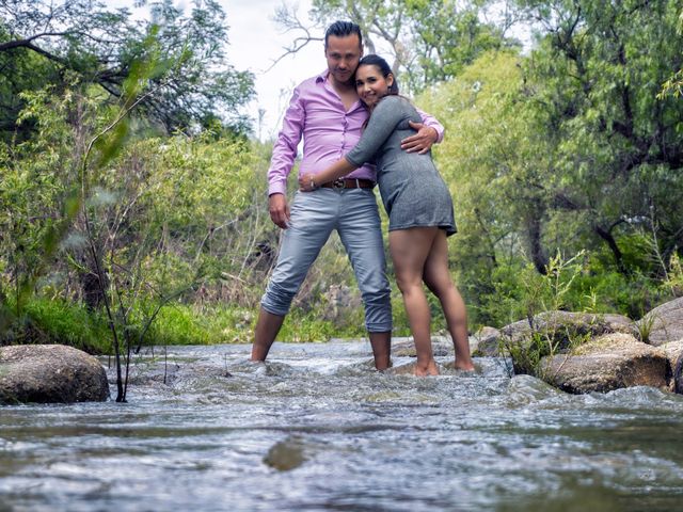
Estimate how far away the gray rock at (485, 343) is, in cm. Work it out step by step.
Endpoints: (469, 338), (501, 338)
True span ≈ 29.2 cm
Span in pixels = 501 - 469 = 32 px
Focal length ≈ 1000 px
Distance from the camera = focal length · true span / span in pixels = 1000 · 29.2 / 32 = 912.5 cm
